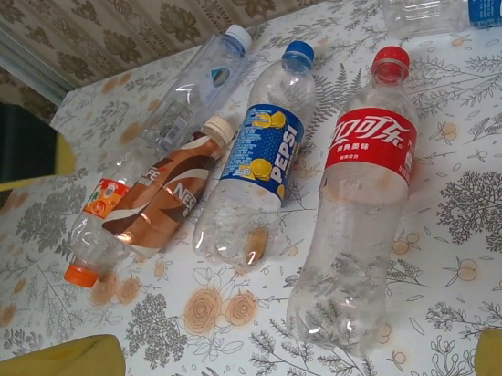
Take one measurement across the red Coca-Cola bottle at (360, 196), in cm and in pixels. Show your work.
Actual span ≈ 5.6 cm
Opposite edges: (321, 187), (402, 207)
Span in the image = √((402 − 321)² + (207 − 187)²) = 83 px
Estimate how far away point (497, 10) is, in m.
0.28
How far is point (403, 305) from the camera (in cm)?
24.2
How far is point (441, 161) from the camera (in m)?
0.28
